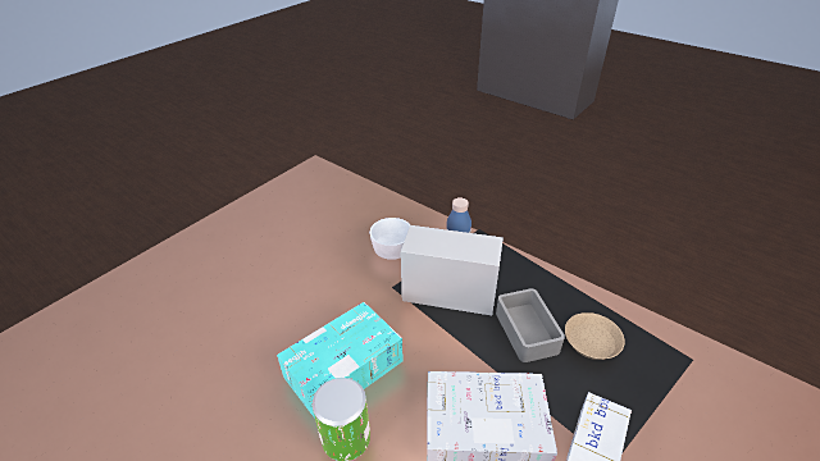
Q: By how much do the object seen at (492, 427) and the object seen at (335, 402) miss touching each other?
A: Roughly 9cm.
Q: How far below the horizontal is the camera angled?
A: Roughly 40 degrees.
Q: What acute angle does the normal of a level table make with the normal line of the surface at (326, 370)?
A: Roughly 0 degrees.
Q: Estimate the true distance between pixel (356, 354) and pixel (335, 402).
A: Roughly 12cm.
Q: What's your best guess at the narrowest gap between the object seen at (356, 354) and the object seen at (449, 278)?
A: Roughly 9cm.
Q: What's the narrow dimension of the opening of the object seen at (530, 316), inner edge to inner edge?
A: Roughly 7cm.
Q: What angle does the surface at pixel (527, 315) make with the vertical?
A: Roughly 89 degrees.
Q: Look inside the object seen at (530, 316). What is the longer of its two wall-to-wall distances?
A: Roughly 11cm.
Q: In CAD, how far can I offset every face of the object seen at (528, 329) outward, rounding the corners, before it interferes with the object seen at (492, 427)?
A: Roughly 5cm.
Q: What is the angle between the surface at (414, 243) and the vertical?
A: Roughly 90 degrees.
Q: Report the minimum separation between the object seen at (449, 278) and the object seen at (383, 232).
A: Roughly 5cm.
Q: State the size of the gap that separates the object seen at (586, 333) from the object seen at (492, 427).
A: Roughly 10cm.
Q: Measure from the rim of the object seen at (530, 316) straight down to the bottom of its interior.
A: Roughly 4cm.
